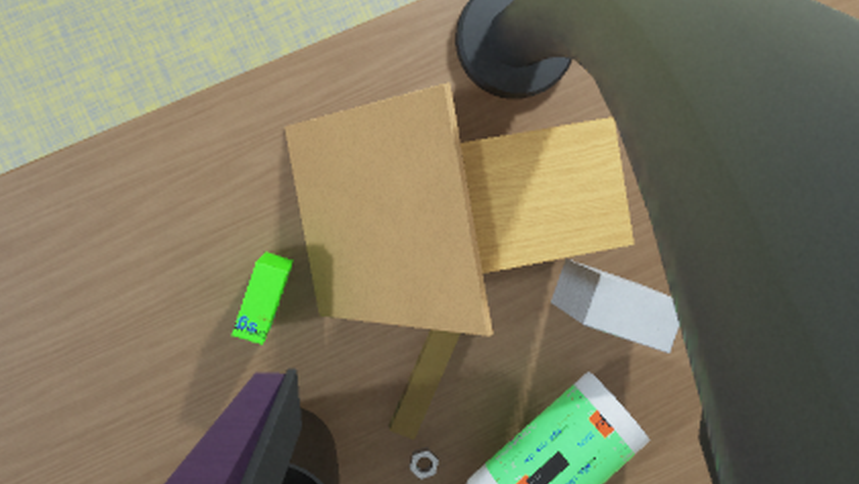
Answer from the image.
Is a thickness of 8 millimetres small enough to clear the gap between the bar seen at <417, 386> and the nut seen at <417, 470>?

yes

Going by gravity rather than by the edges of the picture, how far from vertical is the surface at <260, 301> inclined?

90 deg

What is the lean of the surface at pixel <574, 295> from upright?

0 deg

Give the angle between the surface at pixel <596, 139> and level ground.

0 deg

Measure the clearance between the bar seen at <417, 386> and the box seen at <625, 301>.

74 millimetres

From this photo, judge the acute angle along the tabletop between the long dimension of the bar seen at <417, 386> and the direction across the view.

66 deg

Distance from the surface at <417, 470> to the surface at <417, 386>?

65 millimetres

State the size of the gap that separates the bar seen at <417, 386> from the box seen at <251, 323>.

110 millimetres

